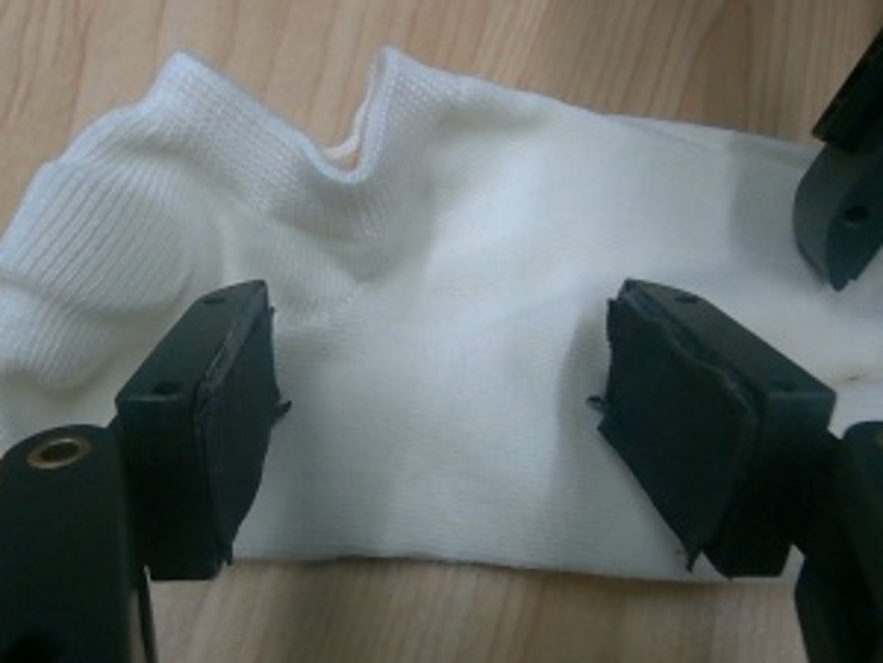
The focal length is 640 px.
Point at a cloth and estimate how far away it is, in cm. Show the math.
Position in the image: (445, 237)
Edge pixels: (496, 560), (520, 92)
Apparent span = sqrt((520 - 496)^2 + (560 - 92)^2) = 469 px
Actual span: about 7.6 cm
Distance = focal length * actual span / apparent span = 640 * 7.6 / 469 = 10.4 cm
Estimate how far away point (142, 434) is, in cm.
6.5
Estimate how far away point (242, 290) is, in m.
0.088
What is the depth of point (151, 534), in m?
0.068
